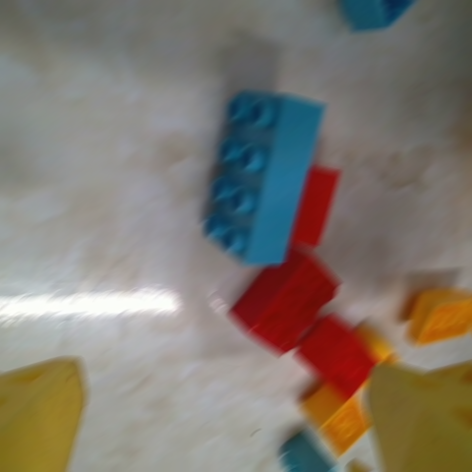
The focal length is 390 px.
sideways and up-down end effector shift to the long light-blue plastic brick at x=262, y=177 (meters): 0.013 right, then 0.030 up
